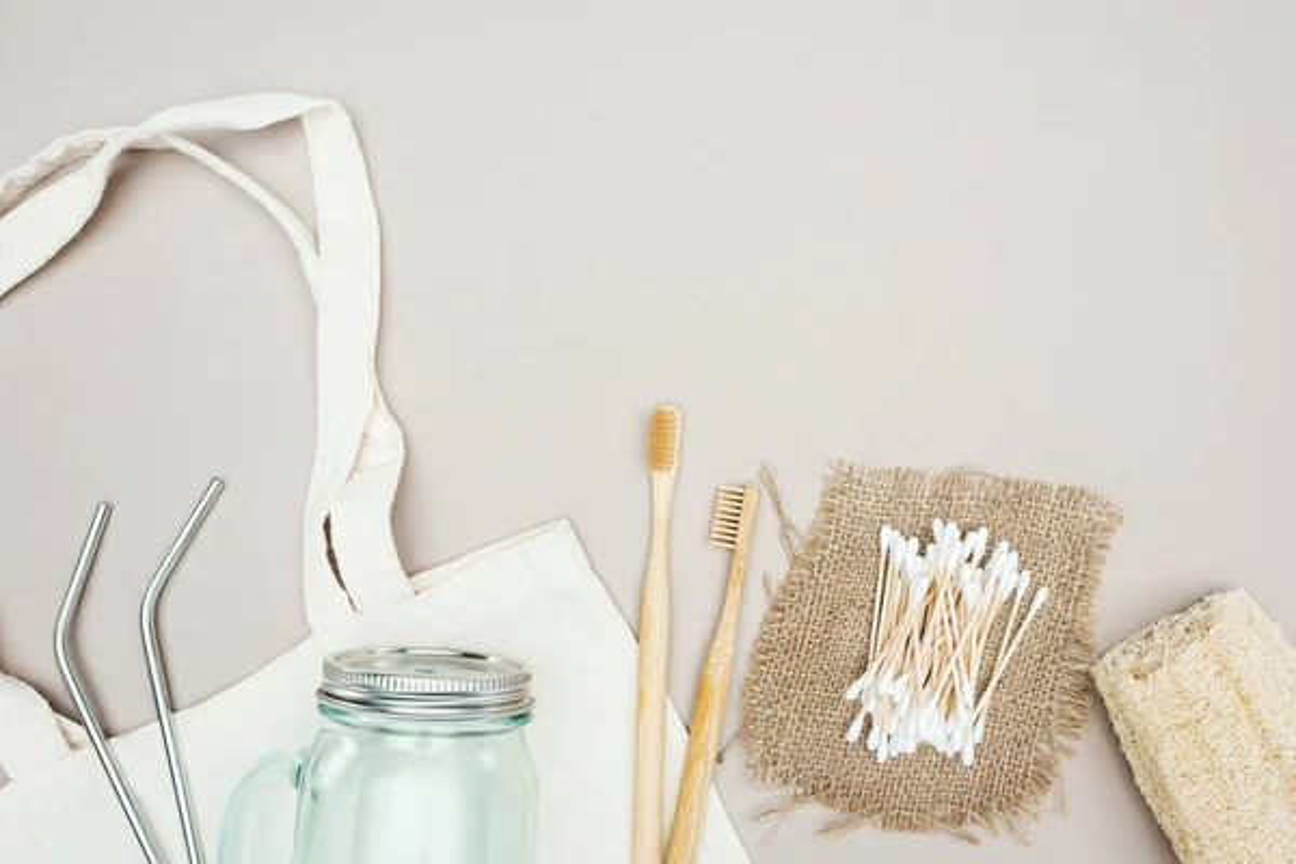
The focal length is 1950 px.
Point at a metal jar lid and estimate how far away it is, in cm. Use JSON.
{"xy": [426, 683], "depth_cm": 69.8}
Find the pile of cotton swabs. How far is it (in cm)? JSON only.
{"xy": [938, 640], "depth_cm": 76.1}
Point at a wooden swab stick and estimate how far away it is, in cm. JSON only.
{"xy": [1011, 651], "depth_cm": 76.8}
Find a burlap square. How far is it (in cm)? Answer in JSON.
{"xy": [841, 640], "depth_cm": 77.9}
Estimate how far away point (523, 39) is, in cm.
79.8
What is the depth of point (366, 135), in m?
0.80
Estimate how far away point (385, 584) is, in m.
0.78
